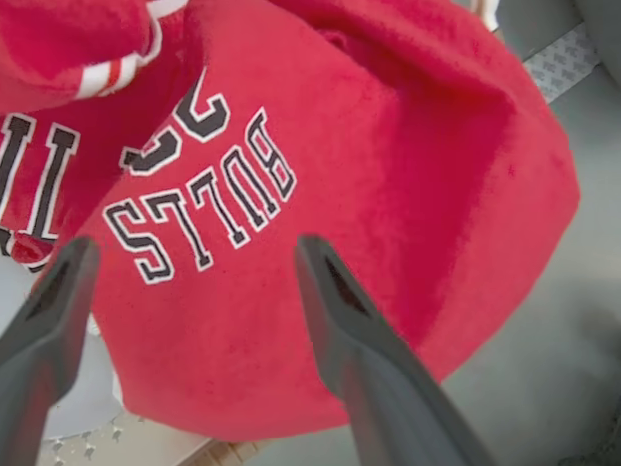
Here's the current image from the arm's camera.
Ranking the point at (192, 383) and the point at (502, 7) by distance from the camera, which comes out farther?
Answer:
The point at (502, 7).
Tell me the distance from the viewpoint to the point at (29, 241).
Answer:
17.9 centimeters.
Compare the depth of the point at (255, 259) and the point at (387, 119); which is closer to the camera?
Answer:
The point at (255, 259).
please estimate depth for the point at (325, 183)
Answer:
15.7 centimeters.
